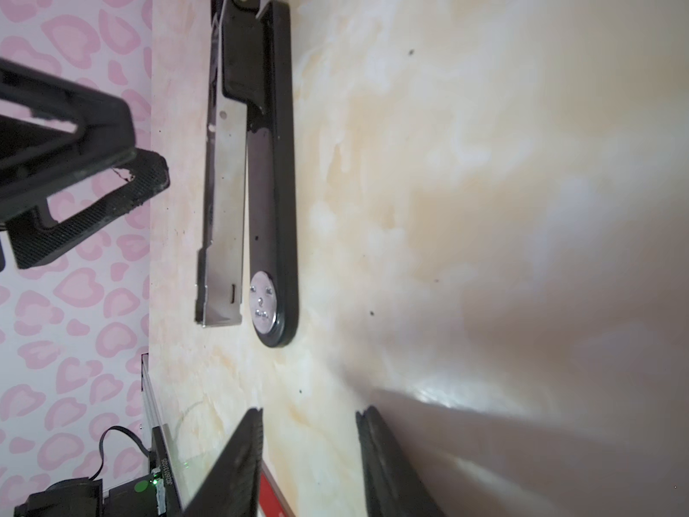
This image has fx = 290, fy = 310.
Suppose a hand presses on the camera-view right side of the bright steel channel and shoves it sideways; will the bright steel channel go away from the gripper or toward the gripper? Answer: away from the gripper
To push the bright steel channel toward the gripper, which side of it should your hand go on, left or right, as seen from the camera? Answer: left
